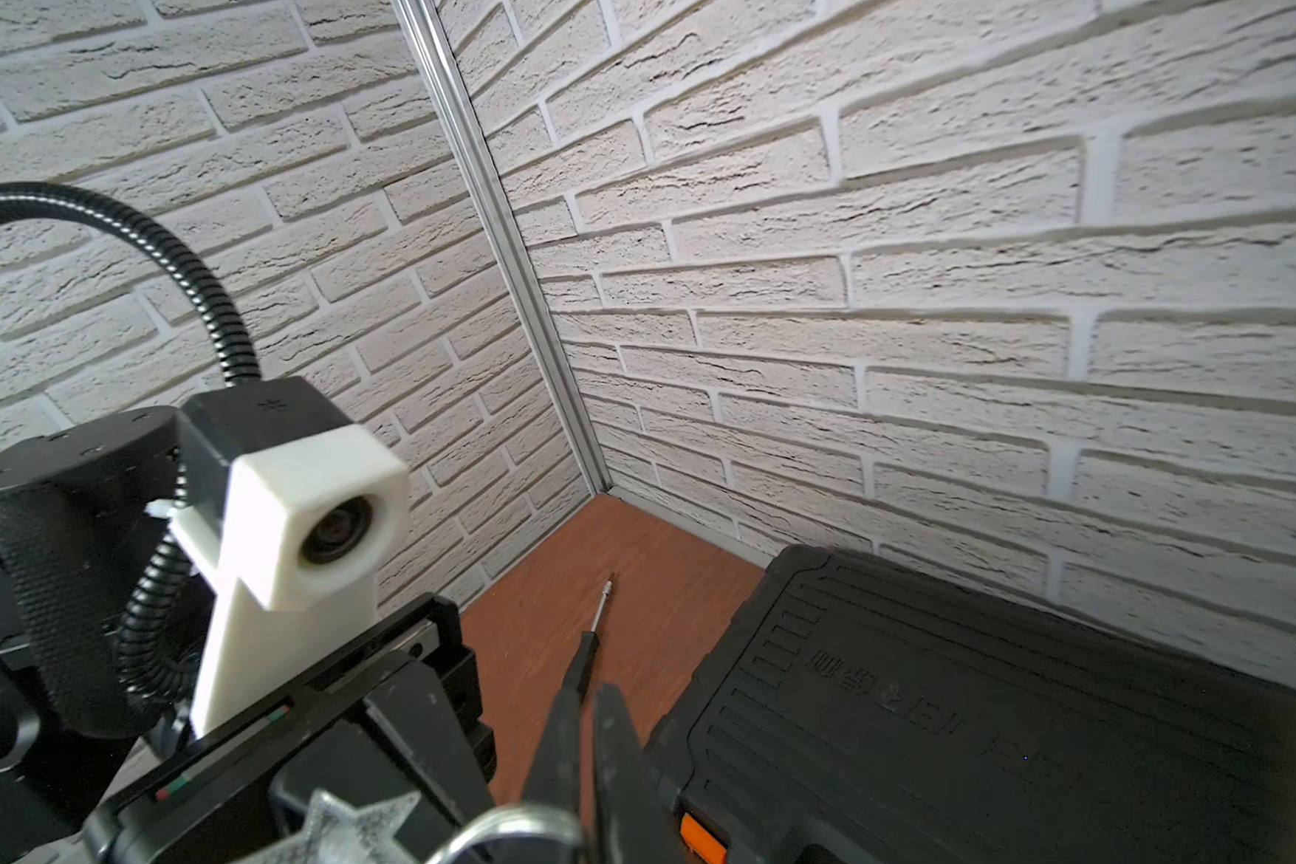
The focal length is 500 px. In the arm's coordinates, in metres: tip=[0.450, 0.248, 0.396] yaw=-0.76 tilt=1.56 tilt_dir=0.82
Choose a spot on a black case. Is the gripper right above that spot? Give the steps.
Black case: pixel (980, 728)
Where the gripper would land: below the image
Offset right in the image ≈ 0.164 m
Offset up in the image ≈ 0.154 m
Image right, in the arm's axes = (cos(yaw), sin(yaw)) = (cos(-0.76), sin(-0.76)) = (0.725, -0.689)
Image up, in the arm's axes = (-sin(yaw), cos(yaw)) = (0.689, 0.725)
Move = offset right · image right + offset up · image up = 0.164 · (0.725, -0.689) + 0.154 · (0.689, 0.725) = (0.225, -0.001) m
Goal = tip + move = (0.450, 0.248) + (0.225, -0.001) = (0.675, 0.247) m
Length of the move = √(0.225² + (-0.001)²) = 0.225 m
Lined up (within 0.02 m)? 0.225 ≥ 0.02, so no
